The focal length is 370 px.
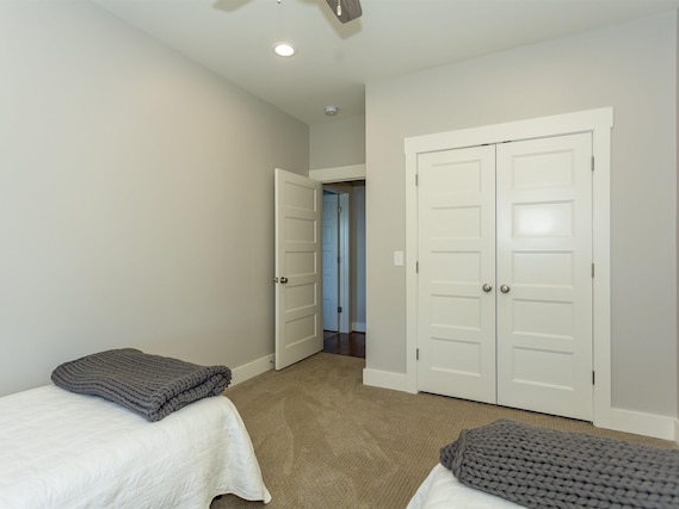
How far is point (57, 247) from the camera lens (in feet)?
6.65

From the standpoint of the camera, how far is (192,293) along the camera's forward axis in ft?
9.33

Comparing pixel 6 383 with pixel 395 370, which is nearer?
pixel 6 383

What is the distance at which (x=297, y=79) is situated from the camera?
314 cm

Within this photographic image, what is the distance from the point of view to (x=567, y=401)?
100 inches

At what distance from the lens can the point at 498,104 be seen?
2.75m

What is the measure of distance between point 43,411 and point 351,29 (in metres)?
2.64

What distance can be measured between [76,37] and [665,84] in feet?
11.6

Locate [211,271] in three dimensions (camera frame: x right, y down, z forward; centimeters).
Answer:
(-104, 14, 302)

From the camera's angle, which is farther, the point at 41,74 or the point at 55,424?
the point at 41,74

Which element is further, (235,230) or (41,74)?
(235,230)

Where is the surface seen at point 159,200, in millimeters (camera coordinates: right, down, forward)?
(-1266, -378, 2597)

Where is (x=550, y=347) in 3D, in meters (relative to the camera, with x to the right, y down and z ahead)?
(1.49, 0.66, 2.59)

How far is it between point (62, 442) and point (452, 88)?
3138mm

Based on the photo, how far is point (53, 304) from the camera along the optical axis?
2004 mm

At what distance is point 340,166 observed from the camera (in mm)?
4098

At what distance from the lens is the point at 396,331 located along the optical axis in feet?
10.3

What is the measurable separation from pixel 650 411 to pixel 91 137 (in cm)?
385

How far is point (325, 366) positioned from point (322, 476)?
1829 millimetres

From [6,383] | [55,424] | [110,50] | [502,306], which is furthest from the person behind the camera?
[502,306]

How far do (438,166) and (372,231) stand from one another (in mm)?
765

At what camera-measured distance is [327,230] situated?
541 centimetres

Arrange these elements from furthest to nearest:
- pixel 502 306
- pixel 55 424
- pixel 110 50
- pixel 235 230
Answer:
1. pixel 235 230
2. pixel 502 306
3. pixel 110 50
4. pixel 55 424
